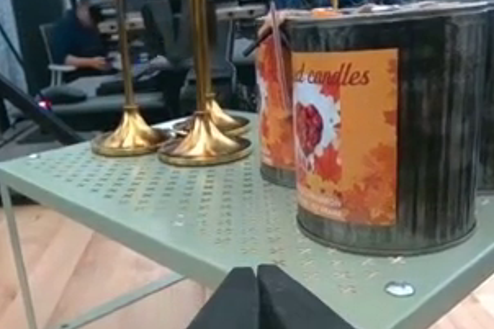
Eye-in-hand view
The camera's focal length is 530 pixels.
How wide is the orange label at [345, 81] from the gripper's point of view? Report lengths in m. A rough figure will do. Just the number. 0.04
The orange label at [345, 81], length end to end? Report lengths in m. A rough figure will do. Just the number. 0.06
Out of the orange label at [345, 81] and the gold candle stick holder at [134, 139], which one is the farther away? gold candle stick holder
